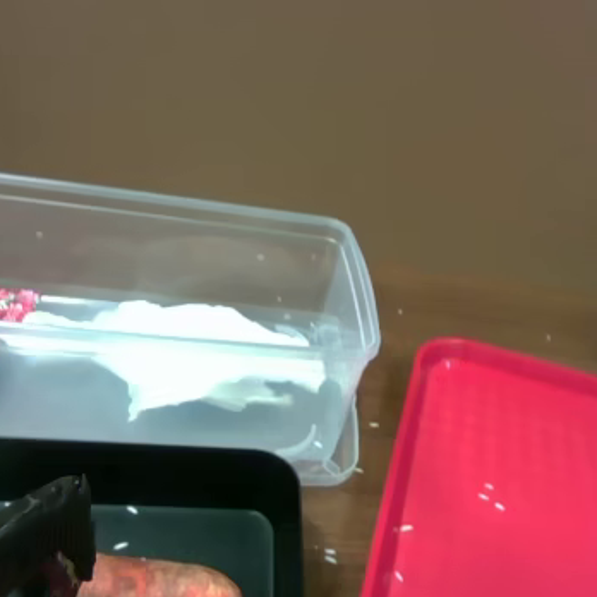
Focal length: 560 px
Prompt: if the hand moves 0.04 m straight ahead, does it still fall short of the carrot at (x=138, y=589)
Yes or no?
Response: Yes

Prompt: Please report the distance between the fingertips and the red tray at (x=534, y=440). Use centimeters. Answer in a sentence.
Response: The Euclidean distance from the gripper fingertips to the red tray at (x=534, y=440) is 36.2 cm.

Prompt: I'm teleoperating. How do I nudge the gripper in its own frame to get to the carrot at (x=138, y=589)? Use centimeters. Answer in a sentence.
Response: Using the gripper's own axes, the move from the fingertips to the carrot at (x=138, y=589) is 9.9 cm left, 14.2 cm down and 9.1 cm forward.

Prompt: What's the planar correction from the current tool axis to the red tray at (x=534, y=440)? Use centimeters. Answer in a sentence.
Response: To center the red tray at (x=534, y=440) on the tool axis, the gripper moves 12.8 cm right and 20.5 cm down.

